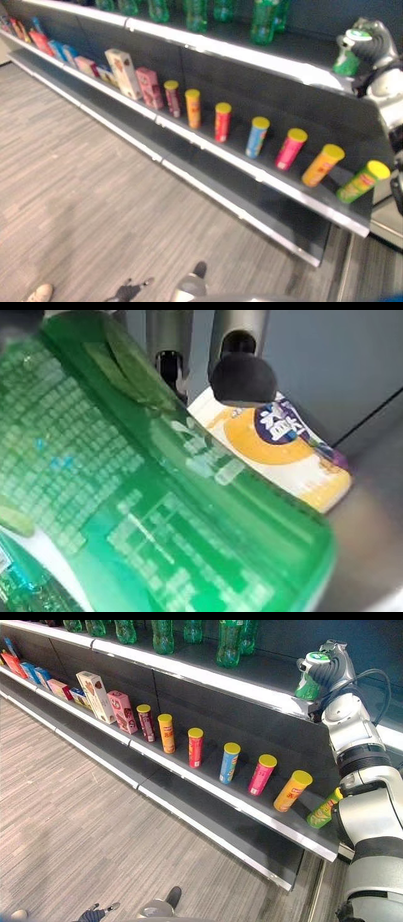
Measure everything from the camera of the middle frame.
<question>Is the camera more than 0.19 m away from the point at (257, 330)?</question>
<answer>nope</answer>
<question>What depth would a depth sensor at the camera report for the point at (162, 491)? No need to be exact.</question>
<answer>Looking through the camera, the point at (162, 491) is about 0.07 m away.</answer>
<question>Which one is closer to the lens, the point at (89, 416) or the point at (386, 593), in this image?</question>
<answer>In this photo, of the point at (89, 416) and the point at (386, 593), the one closer to the camera is the point at (89, 416).</answer>
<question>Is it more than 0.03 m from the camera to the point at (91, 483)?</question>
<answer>yep</answer>
